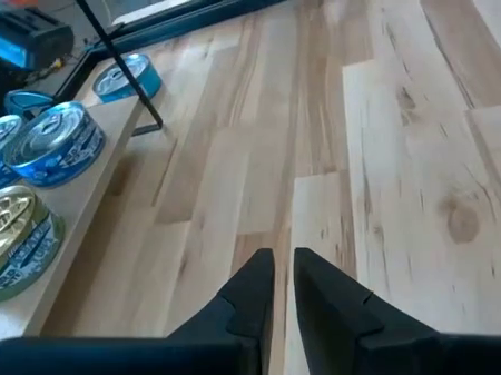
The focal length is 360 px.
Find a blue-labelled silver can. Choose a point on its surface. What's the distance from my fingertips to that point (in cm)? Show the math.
Where the fingertips would meet: at (287, 266), depth ≈ 11.0 cm
Blue-labelled silver can: at (49, 154), depth ≈ 30.6 cm
Ahead = object depth − fingertip depth = 30.6 − 11.0 = 19.6 cm
Right of the fingertips ≈ -18.4 cm
Down from the fingertips ≈ -6.1 cm
Total distance = √(ahead² + right² + down²) = √(19.6² + (-18.4)² + (-6.1)²) = 27.6 cm
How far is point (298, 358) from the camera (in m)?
0.205
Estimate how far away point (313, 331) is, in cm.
8.3
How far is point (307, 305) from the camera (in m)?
0.087
